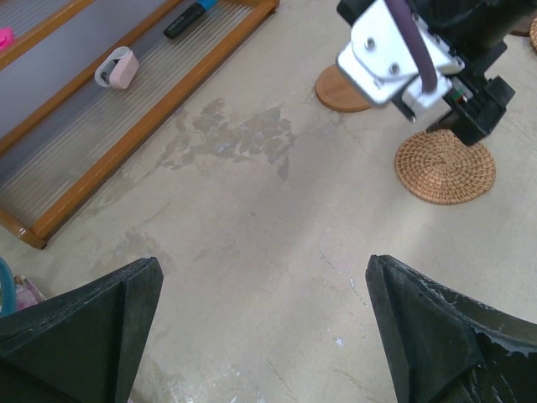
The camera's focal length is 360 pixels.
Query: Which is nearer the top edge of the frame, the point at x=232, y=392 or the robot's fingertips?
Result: the robot's fingertips
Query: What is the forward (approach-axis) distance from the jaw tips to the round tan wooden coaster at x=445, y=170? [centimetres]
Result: 19.8 cm
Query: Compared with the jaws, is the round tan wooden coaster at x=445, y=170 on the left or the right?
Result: right
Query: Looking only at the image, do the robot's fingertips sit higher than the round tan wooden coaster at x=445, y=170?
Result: no
